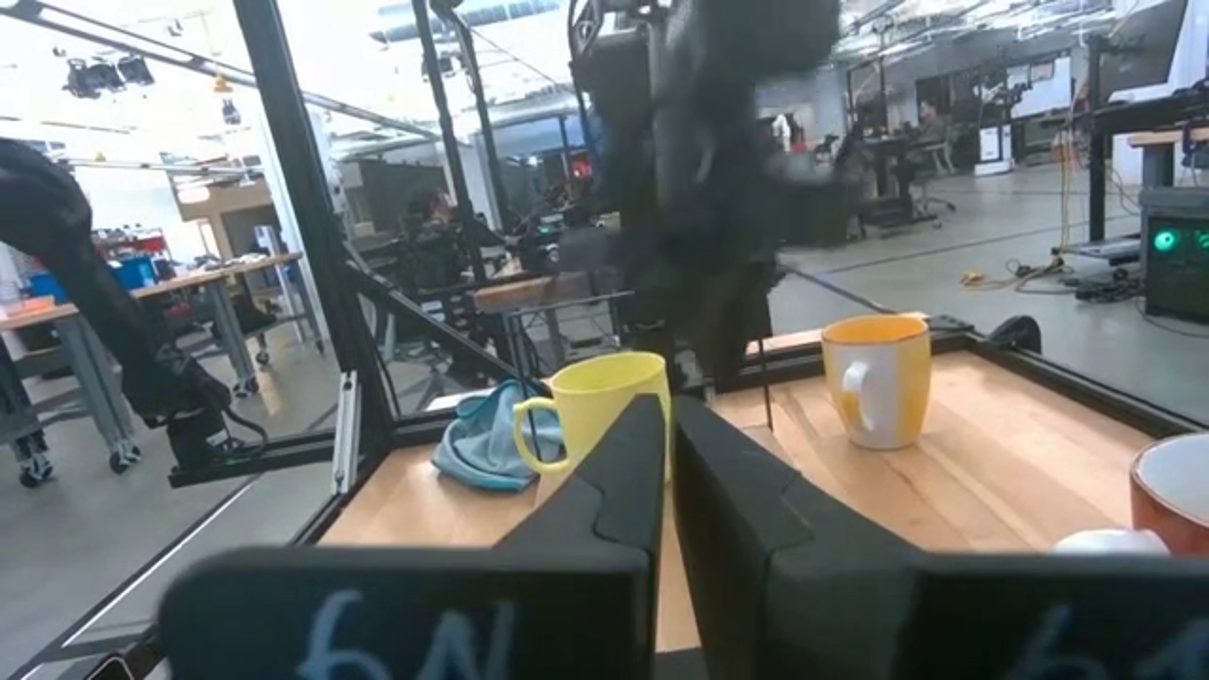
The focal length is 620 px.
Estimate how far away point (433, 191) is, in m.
3.427
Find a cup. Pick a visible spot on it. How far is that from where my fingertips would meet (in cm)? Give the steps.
Where the fingertips would meet: at (663, 445), depth ≈ 10.9 cm
Cup: at (875, 346), depth ≈ 51.3 cm
Forward = object depth - fingertip depth = 51.3 - 10.9 = 40.4 cm
Right of the fingertips ≈ 21.7 cm
Down from the fingertips ≈ -1.4 cm
Straight-line distance = √(forward² + right² + down²) = √(40.4² + 21.7² + (-1.4)²) = 45.9 cm
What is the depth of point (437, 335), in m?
0.735
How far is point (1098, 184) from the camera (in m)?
3.285
